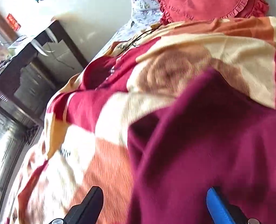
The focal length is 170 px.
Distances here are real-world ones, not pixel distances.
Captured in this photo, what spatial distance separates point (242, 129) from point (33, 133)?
83.21 inches

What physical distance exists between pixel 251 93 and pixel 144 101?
0.163m

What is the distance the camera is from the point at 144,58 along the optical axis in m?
0.299

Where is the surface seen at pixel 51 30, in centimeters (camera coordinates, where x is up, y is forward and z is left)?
(78.9, 124.6, 79.7)

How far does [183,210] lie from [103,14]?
1.446m

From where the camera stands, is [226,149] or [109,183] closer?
[226,149]

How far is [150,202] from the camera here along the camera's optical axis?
129mm

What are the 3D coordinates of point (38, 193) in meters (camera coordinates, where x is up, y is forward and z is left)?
(-0.142, 0.249, 0.196)

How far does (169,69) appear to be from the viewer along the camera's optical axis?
264 millimetres

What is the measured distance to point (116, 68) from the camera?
408 millimetres

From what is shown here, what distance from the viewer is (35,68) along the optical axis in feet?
6.340

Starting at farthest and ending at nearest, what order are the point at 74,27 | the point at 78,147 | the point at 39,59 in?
the point at 39,59 → the point at 74,27 → the point at 78,147

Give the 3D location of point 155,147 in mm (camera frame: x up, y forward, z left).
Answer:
(-32, 143, -15)

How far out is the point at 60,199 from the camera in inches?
8.89

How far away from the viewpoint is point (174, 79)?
256mm

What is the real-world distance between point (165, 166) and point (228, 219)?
80 mm

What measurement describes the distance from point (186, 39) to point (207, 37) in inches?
1.44

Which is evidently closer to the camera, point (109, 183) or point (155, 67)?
point (109, 183)

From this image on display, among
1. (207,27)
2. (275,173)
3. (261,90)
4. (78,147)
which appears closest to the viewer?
(275,173)

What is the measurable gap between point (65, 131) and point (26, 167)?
16.9 cm

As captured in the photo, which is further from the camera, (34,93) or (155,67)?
(34,93)

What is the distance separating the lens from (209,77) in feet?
0.467

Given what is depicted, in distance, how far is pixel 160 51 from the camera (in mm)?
283
